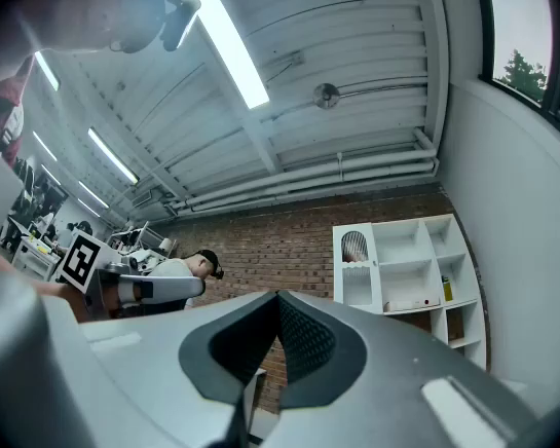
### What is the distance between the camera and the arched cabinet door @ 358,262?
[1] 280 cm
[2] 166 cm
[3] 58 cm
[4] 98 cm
[4]

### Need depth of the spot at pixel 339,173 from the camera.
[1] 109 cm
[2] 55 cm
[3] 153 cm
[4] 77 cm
[3]

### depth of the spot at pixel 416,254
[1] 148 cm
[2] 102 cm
[2]

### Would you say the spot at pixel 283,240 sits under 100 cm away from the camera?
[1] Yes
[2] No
[2]

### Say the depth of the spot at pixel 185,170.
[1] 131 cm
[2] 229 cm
[2]

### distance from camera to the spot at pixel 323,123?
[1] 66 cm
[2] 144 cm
[2]

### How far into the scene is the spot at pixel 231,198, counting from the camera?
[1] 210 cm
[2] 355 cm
[1]

